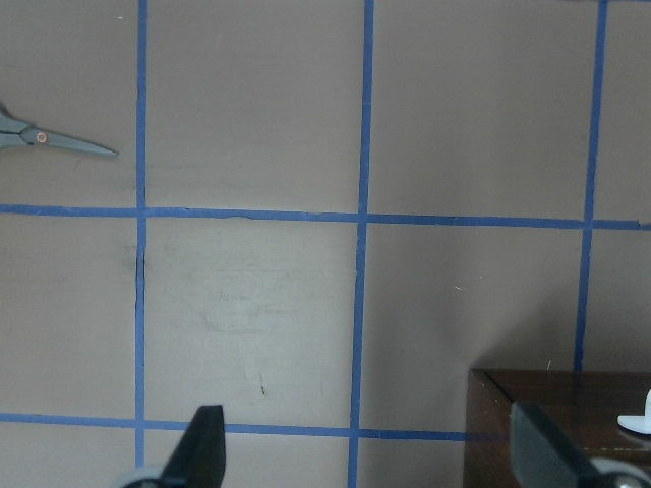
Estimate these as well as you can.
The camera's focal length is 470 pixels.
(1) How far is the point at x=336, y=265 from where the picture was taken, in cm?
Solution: ~51.2 cm
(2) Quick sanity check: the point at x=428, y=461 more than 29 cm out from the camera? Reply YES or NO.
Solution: YES
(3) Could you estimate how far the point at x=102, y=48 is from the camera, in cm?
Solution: ~50.4 cm
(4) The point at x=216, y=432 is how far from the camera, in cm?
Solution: ~13.4 cm
